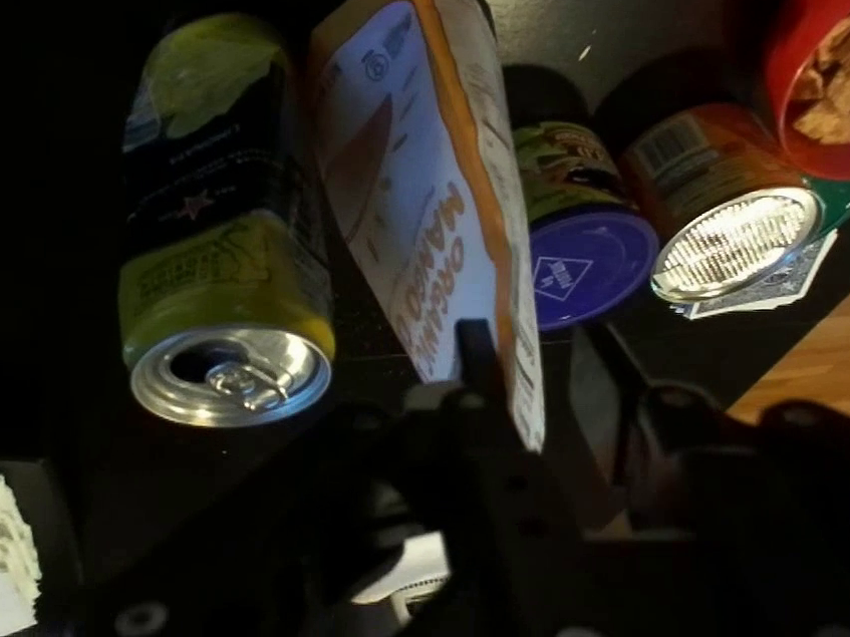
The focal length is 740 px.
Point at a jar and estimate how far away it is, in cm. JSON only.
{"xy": [580, 201], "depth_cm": 30.8}
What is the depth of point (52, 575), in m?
0.530
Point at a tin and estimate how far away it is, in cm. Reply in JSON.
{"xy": [700, 186], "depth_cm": 33.3}
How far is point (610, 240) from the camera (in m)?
0.322
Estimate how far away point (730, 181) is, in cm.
32.7
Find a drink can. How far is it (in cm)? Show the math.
Position in the image: (224, 236)
Endpoints: (127, 230), (317, 212)
Size in the image = √((317 - 127)² + (230 - 212)²) = 191 px
Real size ≈ 5.7 cm
Depth = focal length × real size / size in the image = 740 × 5.7 / 191 = 22.1 cm
